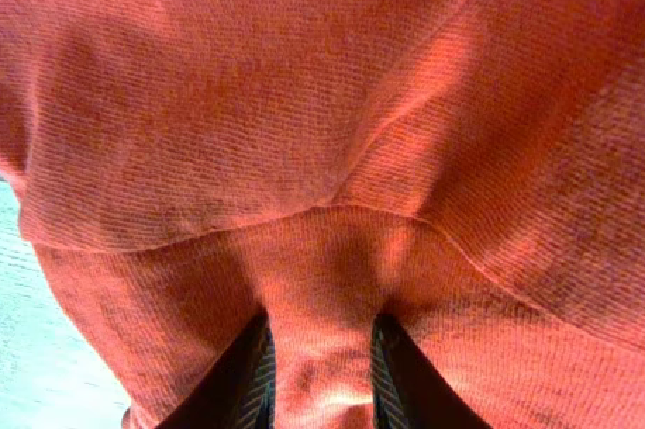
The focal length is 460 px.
1. Camera-to-wrinkled orange cloth seen at (333, 121) range? Roughly is fine. Spell it out.
seven centimetres
